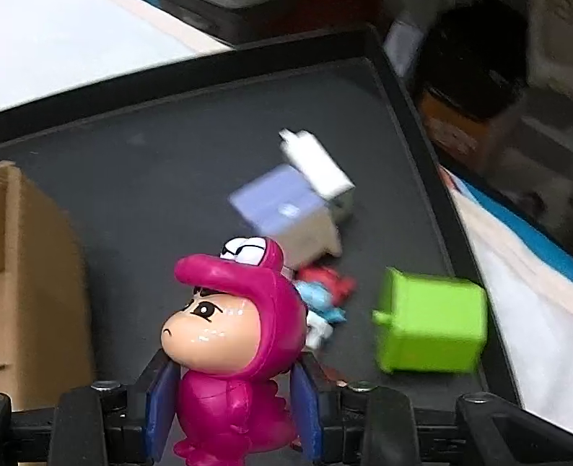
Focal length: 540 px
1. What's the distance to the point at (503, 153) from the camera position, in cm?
Maybe 88.1 cm.
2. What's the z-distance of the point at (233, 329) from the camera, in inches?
Close to 4.8 in.
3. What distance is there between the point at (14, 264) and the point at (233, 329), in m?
It's about 0.160 m.
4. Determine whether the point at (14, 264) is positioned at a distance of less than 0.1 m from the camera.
No
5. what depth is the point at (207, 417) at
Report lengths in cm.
That's 12.4 cm.
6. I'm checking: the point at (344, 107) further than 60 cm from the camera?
No
